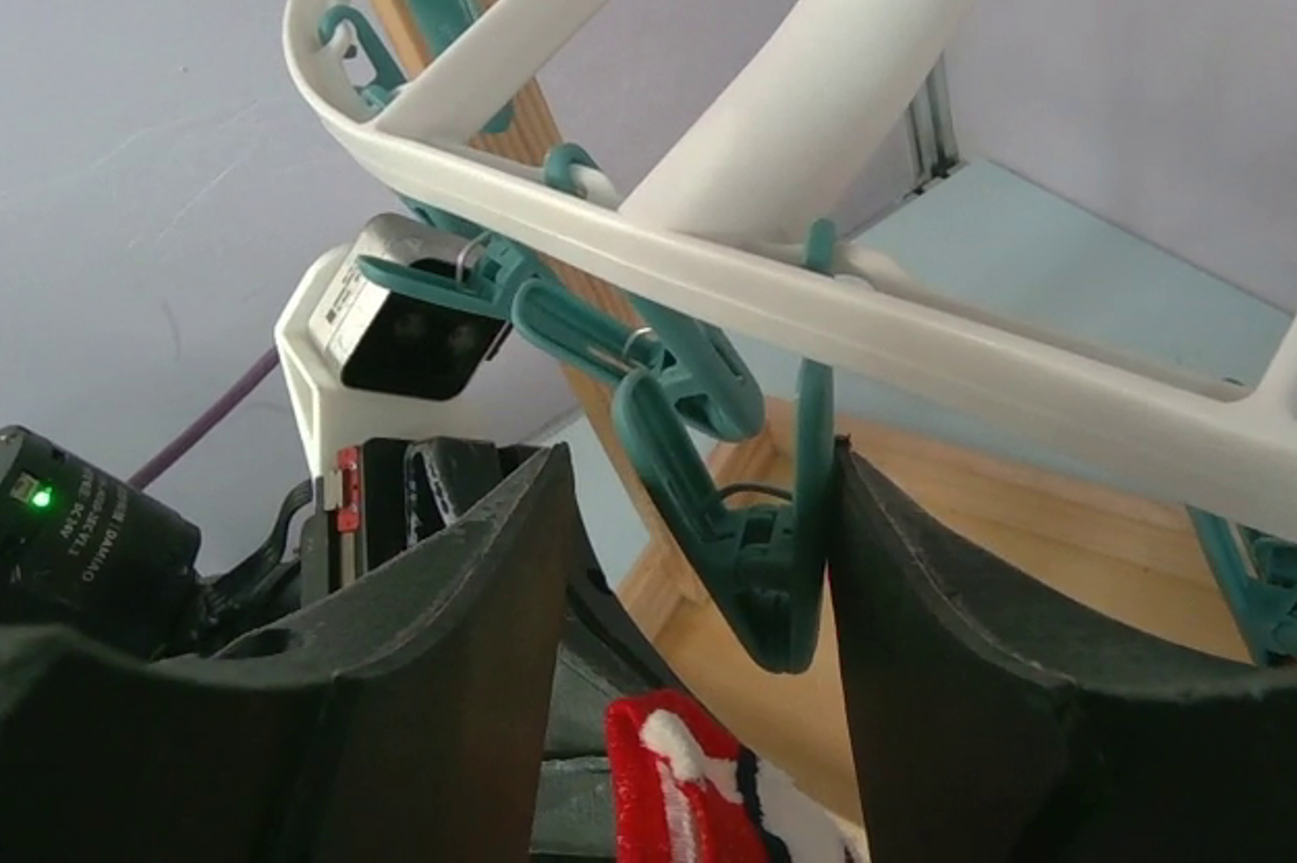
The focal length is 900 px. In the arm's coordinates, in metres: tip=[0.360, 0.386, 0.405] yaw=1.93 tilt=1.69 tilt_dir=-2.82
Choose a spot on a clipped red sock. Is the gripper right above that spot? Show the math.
Clipped red sock: at (708, 805)
Spot straight below the gripper: (697, 466)
Offset right in the image ≈ -0.016 m
Offset up in the image ≈ -0.032 m
Image right, in the arm's axes = (cos(yaw), sin(yaw)) = (cos(1.93), sin(1.93)) = (-0.352, 0.936)
Image up, in the arm's axes = (-sin(yaw), cos(yaw)) = (-0.936, -0.352)
Move = offset right · image right + offset up · image up = -0.016 · (-0.352, 0.936) + (-0.032) · (-0.936, -0.352) = (0.036, -0.004) m
New position = tip + move = (0.360, 0.386) + (0.036, -0.004) = (0.396, 0.382) m
Length of the move = √(0.036² + (-0.004)²) = 0.036 m
Lined up (within 0.02 m)? 0.036 ≥ 0.02, so no
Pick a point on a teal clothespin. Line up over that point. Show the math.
Teal clothespin: at (752, 546)
Spot straight below the gripper: (697, 466)
Offset right in the image ≈ 0.009 m
Offset up in the image ≈ -0.017 m
Image right, in the arm's axes = (cos(yaw), sin(yaw)) = (cos(1.93), sin(1.93)) = (-0.352, 0.936)
Image up, in the arm's axes = (-sin(yaw), cos(yaw)) = (-0.936, -0.352)
Move = offset right · image right + offset up · image up = 0.009 · (-0.352, 0.936) + (-0.017) · (-0.936, -0.352) = (0.013, 0.014) m
New position = tip + move = (0.360, 0.386) + (0.013, 0.014) = (0.373, 0.400) m
Length of the move = √(0.013² + 0.014²) = 0.019 m
Lined up before the move (within 0.02 m)? 0.019 < 0.02, so yes
